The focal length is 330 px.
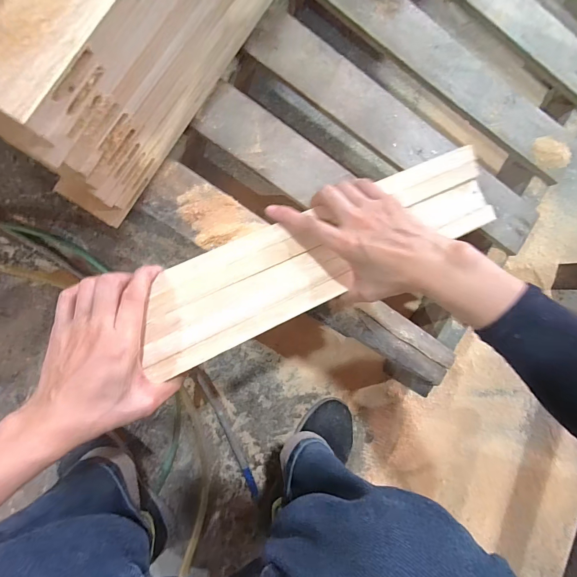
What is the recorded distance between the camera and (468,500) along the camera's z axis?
62.2cm

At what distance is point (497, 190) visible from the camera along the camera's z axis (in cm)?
50.0

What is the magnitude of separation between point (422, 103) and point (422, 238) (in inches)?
17.26

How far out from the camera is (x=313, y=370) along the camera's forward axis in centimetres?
57.2

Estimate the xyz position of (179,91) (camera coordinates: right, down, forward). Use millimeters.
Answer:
(-123, -223, 376)

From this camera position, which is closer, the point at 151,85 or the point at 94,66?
the point at 94,66

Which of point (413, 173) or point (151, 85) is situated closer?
point (151, 85)

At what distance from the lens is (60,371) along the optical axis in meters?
0.266

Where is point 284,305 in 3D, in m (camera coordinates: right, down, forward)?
(-0.004, 0.017, 0.341)

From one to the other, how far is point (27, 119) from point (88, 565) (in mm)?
289

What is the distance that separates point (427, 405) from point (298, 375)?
0.246 m

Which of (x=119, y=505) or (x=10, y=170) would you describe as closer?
(x=119, y=505)

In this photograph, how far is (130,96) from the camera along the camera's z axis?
0.310m

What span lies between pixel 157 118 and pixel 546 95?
0.727 metres

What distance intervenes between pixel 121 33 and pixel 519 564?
3.336ft

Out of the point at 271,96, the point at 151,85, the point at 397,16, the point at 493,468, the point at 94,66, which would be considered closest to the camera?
the point at 94,66

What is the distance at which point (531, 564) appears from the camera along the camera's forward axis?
2.119 feet

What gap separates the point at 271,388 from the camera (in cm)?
56.5

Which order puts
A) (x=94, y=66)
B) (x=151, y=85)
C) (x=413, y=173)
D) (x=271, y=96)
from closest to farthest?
1. (x=94, y=66)
2. (x=151, y=85)
3. (x=413, y=173)
4. (x=271, y=96)

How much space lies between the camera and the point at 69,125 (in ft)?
0.880

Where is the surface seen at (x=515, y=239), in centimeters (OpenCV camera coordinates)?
(34.1, -7.4, 49.8)

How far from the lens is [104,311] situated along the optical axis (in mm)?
274

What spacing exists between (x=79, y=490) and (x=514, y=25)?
2.730 ft
